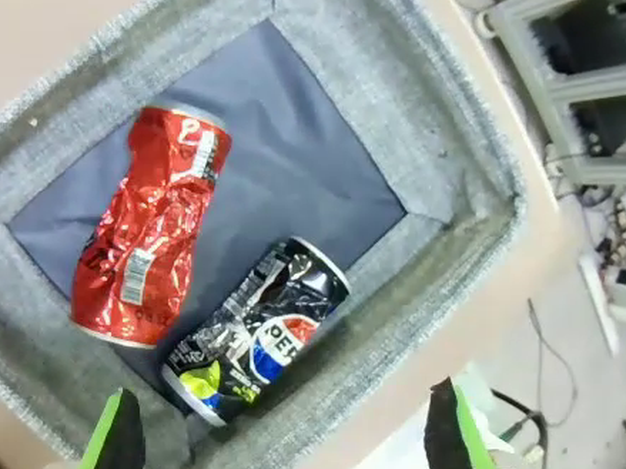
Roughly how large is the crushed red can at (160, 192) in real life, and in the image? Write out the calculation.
Physical size ~ 12.5 cm
Edge pixels: (111, 341), (189, 107)
Size in pixels = sqrt((189 - 111)**2 + (341 - 107)**2) = 247 px
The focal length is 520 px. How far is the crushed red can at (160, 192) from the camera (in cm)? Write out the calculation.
Distance = focal length * physical size / size in pixels = 520 * 12.5 / 247 = 26.3 cm
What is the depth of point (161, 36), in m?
0.269
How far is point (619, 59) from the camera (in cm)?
122.0
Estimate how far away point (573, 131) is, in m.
1.279
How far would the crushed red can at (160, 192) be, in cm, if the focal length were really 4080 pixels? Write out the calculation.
Distance = focal length * physical size / size in pixels = 4080 * 12.5 / 247 = 206.5 cm
